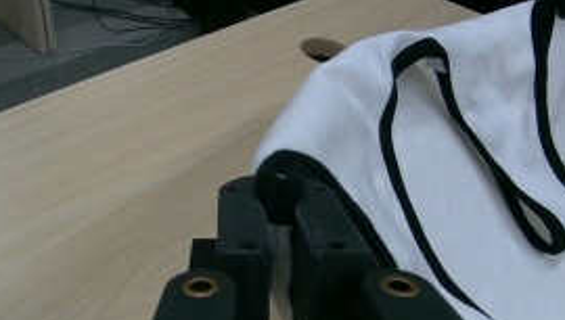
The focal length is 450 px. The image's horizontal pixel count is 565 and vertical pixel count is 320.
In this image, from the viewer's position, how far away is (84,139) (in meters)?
0.281

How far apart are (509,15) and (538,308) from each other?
0.592 ft

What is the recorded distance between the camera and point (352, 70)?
0.640 feet

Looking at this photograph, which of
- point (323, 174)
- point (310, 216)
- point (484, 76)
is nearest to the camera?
point (310, 216)

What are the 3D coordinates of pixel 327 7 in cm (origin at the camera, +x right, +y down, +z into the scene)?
(4.8, -16.9, 51.9)

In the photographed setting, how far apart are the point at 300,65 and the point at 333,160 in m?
0.246

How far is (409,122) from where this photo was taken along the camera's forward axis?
0.259m

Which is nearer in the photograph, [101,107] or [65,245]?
[65,245]

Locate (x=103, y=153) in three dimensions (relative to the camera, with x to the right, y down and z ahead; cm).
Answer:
(-11.2, -0.4, 27.4)

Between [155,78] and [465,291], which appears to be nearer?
[465,291]

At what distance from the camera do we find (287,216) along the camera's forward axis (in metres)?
0.105

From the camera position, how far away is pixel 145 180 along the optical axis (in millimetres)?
264

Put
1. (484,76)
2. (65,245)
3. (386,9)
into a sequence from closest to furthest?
(65,245) → (484,76) → (386,9)

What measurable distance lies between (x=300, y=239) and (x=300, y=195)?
0.015 metres

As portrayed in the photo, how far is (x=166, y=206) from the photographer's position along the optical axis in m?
0.253

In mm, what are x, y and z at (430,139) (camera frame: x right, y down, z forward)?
(82, -11, 266)

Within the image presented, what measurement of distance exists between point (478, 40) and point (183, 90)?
20.0cm

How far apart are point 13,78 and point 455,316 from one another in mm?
1550

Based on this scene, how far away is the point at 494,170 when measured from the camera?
0.284 metres

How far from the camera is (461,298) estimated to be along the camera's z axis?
0.781 ft

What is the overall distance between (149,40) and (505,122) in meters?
1.524

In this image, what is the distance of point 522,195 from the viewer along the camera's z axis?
284 millimetres

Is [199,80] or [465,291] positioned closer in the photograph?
[465,291]
